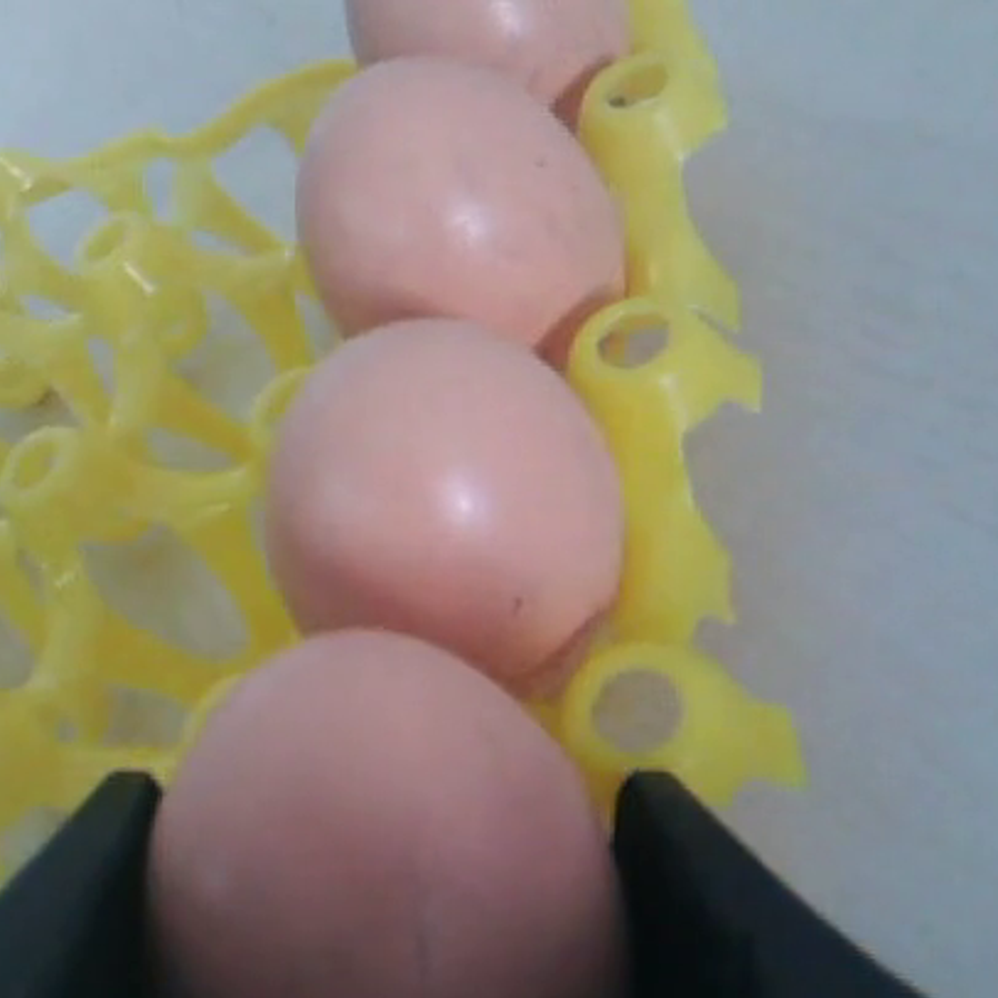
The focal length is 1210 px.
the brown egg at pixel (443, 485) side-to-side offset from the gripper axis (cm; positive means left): -0.6
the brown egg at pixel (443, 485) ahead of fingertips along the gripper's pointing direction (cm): 2.3
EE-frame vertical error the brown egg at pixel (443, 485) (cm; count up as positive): 3.2
